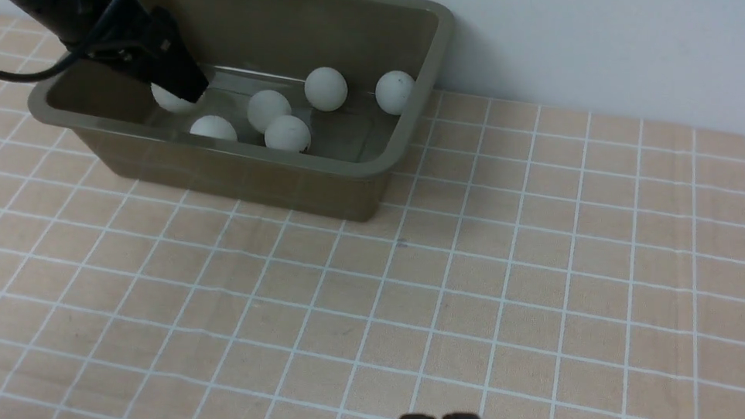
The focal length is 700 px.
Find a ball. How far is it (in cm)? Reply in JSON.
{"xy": [326, 88], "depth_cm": 64.5}
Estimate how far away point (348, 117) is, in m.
0.67
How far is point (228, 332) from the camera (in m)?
0.53
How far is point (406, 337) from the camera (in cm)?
52.1
